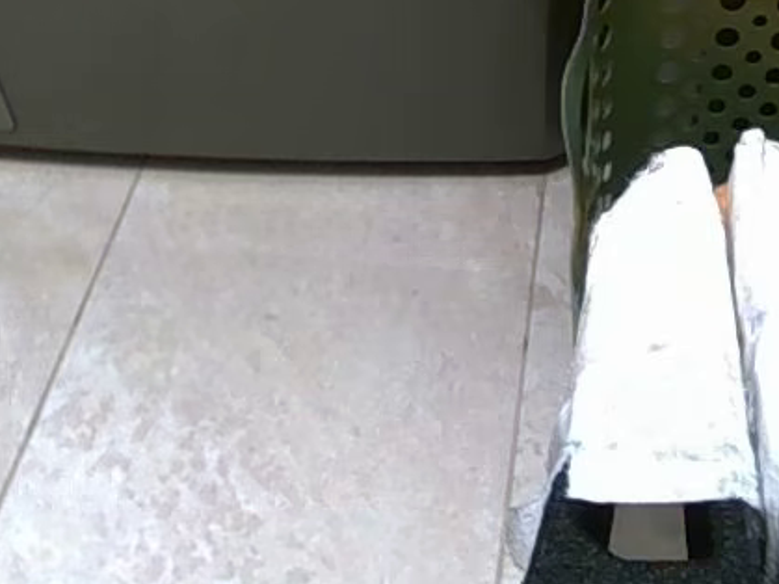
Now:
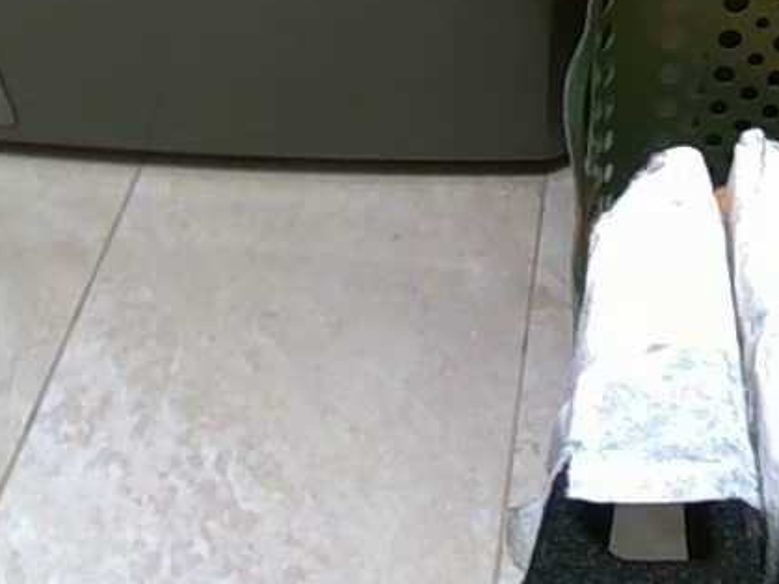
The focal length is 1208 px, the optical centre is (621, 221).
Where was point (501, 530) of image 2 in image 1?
[502, 531]
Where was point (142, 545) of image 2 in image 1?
[144, 549]
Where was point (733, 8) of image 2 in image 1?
[730, 6]
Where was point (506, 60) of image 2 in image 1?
[504, 60]
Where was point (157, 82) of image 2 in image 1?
[155, 86]
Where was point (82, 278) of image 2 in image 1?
[82, 282]
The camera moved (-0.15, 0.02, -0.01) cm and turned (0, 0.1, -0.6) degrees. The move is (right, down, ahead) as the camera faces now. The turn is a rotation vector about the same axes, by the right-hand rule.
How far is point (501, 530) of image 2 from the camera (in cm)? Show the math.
In image 1: (502, 531)
Lens distortion: small
With the camera's turn undone = (502, 531) rotated by (0, -0.1, 0.6) degrees = (497, 530)
Disparity in x = 497 − 501 = -4 px, too small to triangulate
Depth ≈ 81.5 cm
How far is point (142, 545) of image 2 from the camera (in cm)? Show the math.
In image 1: (144, 549)
Lens distortion: small
With the camera's turn undone = (144, 549) rotated by (0, -0.1, 0.6) degrees = (138, 544)
Disparity in x = 138 − 142 = -4 px, too small to triangulate
Depth ≈ 78.4 cm
